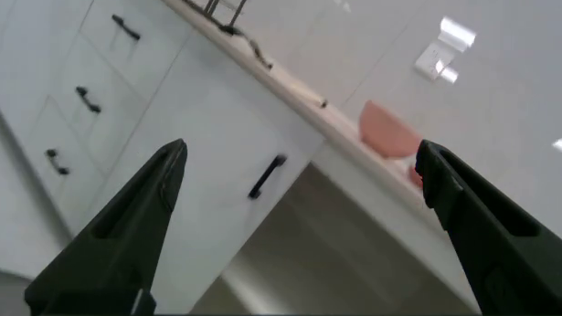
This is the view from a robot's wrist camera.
the surface at (408, 13) observed depth: 100 centimetres
range to the surface at (437, 155): 11 centimetres
3D dist the surface at (204, 19) to the surface at (556, 160): 99 centimetres
camera depth of the surface at (204, 19): 63 centimetres
more distant: the surface at (556, 160) or the surface at (359, 98): The surface at (359, 98)
